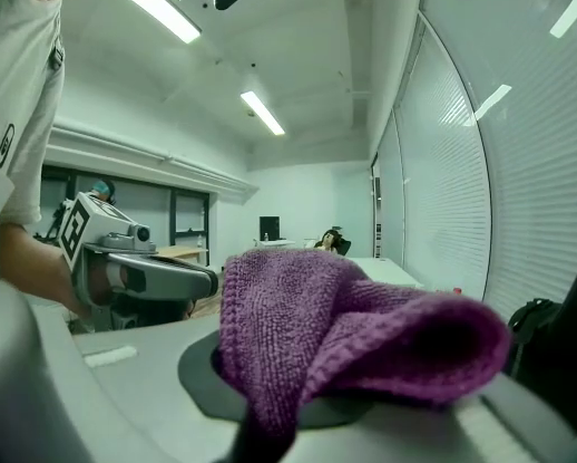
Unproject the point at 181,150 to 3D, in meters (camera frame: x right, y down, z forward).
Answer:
(-1.938, -1.424, 2.521)

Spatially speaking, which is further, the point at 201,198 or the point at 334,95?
the point at 201,198

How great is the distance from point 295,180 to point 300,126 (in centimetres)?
133.1

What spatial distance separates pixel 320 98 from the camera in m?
2.588

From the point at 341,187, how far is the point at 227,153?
278.6 centimetres

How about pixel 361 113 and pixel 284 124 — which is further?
pixel 284 124

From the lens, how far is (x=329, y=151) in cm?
365.8

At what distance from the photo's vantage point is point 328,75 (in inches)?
79.14

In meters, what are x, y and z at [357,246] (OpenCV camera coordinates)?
(1.506, 0.332, 3.552)

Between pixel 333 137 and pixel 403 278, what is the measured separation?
3606 mm

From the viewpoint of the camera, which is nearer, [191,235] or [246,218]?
[191,235]

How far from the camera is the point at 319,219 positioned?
380.7 centimetres

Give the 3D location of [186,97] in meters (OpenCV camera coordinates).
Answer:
(-1.878, -2.386, 2.246)

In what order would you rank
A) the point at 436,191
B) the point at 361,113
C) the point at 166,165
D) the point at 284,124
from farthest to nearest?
the point at 284,124 > the point at 361,113 > the point at 166,165 > the point at 436,191

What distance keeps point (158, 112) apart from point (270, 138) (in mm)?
2797

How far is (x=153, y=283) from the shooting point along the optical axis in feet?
0.391

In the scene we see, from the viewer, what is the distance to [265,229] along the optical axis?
3.443 metres

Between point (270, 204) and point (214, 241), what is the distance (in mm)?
1634

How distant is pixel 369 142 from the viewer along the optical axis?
10.239ft

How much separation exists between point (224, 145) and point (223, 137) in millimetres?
186

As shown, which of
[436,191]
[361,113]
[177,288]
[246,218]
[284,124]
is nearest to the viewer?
[177,288]

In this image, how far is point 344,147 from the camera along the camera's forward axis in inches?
139.05

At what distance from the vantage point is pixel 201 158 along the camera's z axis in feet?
9.710
